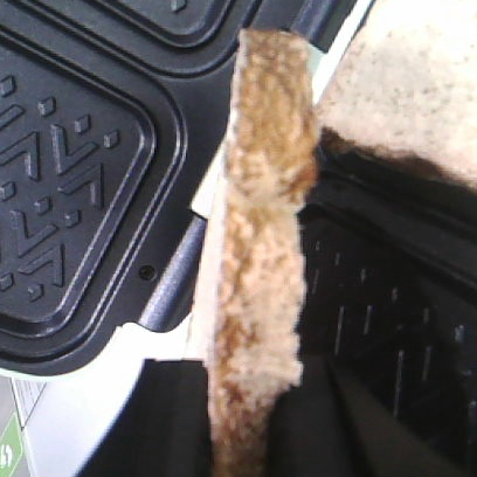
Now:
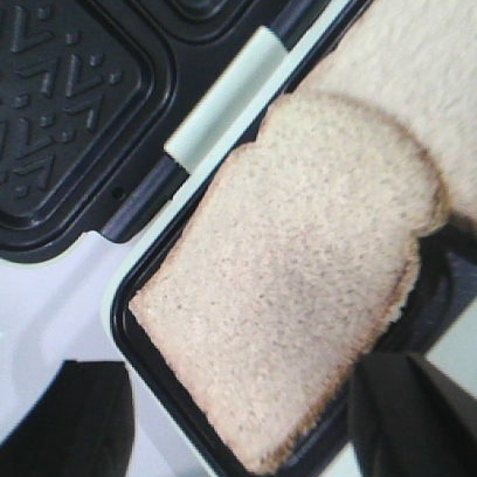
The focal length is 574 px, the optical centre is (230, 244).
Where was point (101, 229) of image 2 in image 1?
[138, 319]
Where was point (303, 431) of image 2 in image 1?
out of view
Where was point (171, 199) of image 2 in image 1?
hidden
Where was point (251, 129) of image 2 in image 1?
hidden
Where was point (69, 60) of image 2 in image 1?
[49, 132]
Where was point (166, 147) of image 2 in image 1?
[193, 207]
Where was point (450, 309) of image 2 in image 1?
out of view
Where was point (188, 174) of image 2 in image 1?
hidden
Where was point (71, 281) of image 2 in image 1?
hidden
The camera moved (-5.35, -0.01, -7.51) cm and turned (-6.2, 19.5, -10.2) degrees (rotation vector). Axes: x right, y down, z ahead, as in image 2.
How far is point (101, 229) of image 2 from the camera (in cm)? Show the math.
Same point in image 1: (138, 319)
Lens distortion: small
Without the rotation = (138, 319) rotated by (6.2, -19.5, 10.2) degrees = (-89, 223)
Parallax in x = -89 - 101 = -190 px
Pixels from centre = -89 - 230 = -319 px
Depth = (focal length * move right - pixels from centre * move ahead) / parallax = (574 * (-5.35) - (-319) * (-7.51)) / (-190) = (-3070.9 - 2395.69) / (-190) = -5466.59 / (-190) = 28.8 cm
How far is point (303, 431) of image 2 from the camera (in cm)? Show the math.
Same point in image 1: out of view, so can't triangulate
Estimated depth: about 21.5 cm
